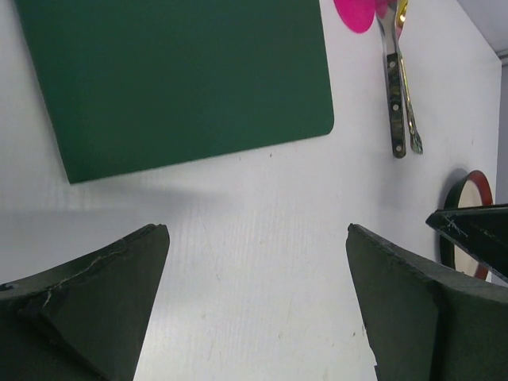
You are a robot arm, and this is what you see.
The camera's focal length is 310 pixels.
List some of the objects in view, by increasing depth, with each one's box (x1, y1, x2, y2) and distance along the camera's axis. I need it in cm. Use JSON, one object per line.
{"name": "dark green cutting board", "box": [15, 0, 333, 183], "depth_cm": 16.4}
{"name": "gold spoon", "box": [395, 0, 423, 155], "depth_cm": 39.3}

